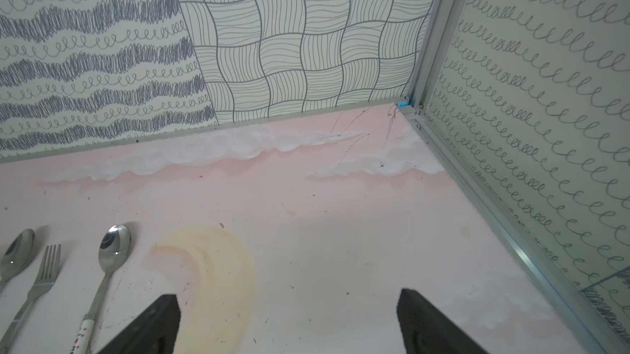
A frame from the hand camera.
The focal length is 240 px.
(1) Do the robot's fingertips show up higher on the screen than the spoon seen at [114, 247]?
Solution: No
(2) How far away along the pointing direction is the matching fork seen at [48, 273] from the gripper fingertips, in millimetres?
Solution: ~132mm
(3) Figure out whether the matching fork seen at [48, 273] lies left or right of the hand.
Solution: Left
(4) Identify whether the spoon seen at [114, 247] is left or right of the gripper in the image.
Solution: Left
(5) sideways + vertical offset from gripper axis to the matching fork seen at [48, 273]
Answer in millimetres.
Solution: 277mm left and 137mm down
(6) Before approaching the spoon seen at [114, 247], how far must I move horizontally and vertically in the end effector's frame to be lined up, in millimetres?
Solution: 199mm left and 111mm down
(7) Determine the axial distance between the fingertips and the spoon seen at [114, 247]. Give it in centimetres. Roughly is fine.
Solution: ~14cm
